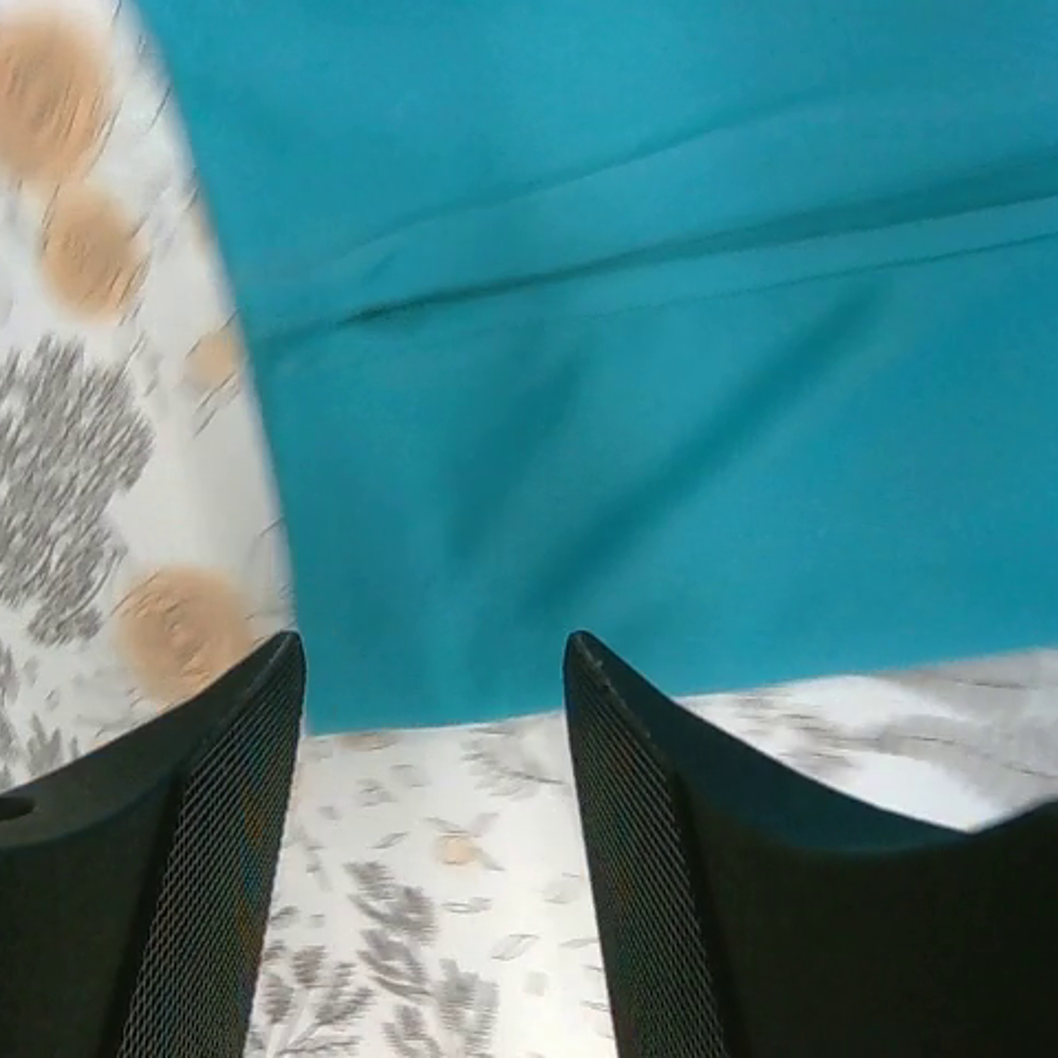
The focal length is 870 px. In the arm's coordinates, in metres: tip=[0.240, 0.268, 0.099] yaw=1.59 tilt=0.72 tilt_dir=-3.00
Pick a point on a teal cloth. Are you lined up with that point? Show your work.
Teal cloth: pixel (695, 331)
Going straight down, the gripper lands at: (467, 566)
Error right in the image ≈ 0.054 m
Error up in the image ≈ 0.059 m
Image right, in the arm's axes = (cos(yaw), sin(yaw)) = (cos(1.59), sin(1.59)) = (-0.019, 1.000)
Image up, in the arm's axes = (-sin(yaw), cos(yaw)) = (-1.000, -0.019)
Move = error right * image right + error up * image up = 0.054 * (-0.019, 1.000) + 0.059 * (-1.000, -0.019) = (-0.060, 0.053) m
New position = tip + move = (0.240, 0.268) + (-0.060, 0.053) = (0.180, 0.321) m
Distance to move = sqrt((-0.060)^2 + 0.053^2) = 0.080 m
Lined up (within 0.02 m)? 0.080 >= 0.02, so no
